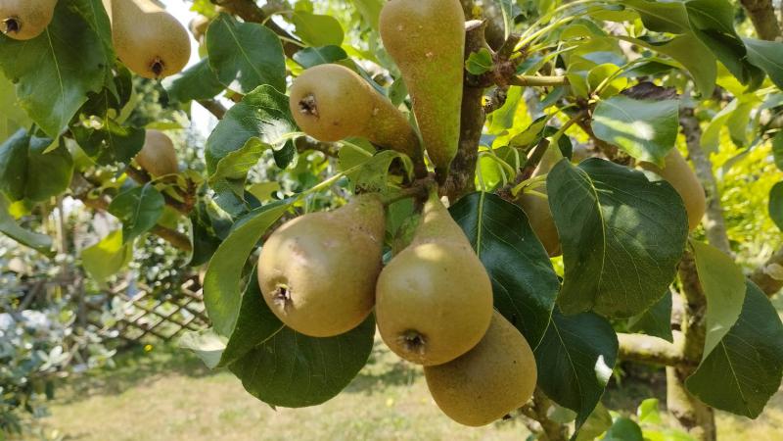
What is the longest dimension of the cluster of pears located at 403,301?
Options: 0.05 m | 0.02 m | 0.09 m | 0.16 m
0.16 m

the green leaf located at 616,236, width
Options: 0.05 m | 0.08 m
0.08 m

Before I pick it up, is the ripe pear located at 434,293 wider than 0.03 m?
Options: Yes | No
Yes

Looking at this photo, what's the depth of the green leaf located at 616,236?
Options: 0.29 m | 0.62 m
0.62 m

